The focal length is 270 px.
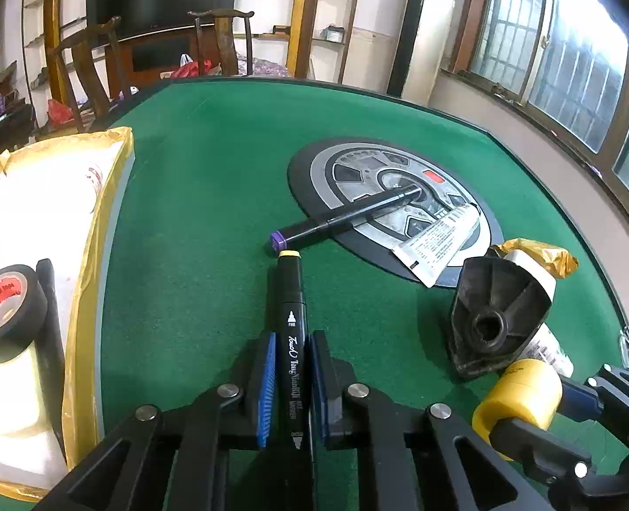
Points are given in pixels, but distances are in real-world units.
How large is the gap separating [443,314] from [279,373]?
4.30 inches

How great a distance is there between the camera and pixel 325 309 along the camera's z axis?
0.144m

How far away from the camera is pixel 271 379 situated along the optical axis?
9.1 cm

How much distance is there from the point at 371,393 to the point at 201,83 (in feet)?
1.975

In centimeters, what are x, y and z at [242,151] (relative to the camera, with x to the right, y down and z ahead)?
(-6.9, -10.3, 24.6)

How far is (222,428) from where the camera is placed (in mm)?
61

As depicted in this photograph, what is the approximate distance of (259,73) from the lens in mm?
1445

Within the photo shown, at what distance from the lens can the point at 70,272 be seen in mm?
118

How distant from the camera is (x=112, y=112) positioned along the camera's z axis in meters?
0.319

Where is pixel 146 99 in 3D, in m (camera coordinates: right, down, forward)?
(-0.297, -0.292, 0.364)

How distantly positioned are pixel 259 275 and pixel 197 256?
0.040 meters

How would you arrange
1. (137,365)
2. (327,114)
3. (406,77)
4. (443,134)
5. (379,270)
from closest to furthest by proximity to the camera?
(137,365) < (379,270) < (327,114) < (443,134) < (406,77)

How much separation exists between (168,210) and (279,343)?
132 mm

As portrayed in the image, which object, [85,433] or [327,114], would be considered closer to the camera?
[85,433]

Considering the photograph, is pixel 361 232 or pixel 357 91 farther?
pixel 357 91

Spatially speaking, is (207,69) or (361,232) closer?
(361,232)

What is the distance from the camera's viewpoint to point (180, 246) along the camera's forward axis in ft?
0.511

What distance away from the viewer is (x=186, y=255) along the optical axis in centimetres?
15.2

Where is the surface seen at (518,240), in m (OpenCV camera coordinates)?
(0.185, -0.016, 0.193)

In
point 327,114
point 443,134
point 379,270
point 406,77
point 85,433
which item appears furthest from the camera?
point 406,77

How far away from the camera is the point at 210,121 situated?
0.966 feet

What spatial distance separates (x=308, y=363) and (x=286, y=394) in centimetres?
1.7

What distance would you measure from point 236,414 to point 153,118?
0.389m
